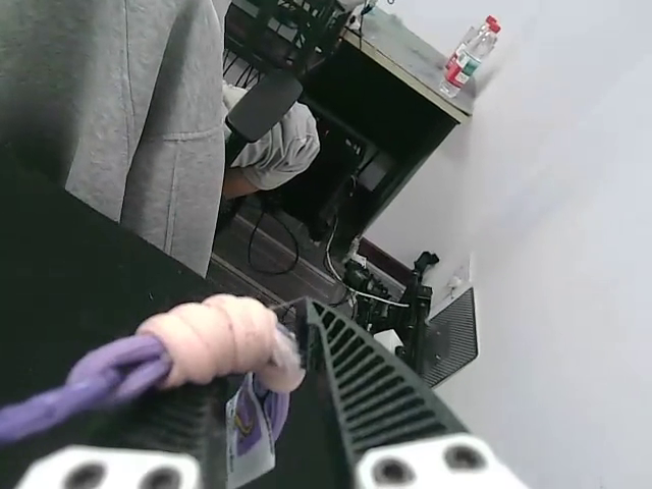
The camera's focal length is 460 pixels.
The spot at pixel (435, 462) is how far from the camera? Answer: roughly 77 millimetres
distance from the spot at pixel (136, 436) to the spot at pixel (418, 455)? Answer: roughly 48 millimetres
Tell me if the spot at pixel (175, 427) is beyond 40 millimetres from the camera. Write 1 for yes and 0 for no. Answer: 1
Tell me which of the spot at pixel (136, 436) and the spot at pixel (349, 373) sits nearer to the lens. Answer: the spot at pixel (136, 436)
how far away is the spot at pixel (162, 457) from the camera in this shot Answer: roughly 75 millimetres
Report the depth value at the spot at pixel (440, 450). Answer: roughly 79 millimetres
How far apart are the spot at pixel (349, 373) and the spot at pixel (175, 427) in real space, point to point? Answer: roughly 37 millimetres
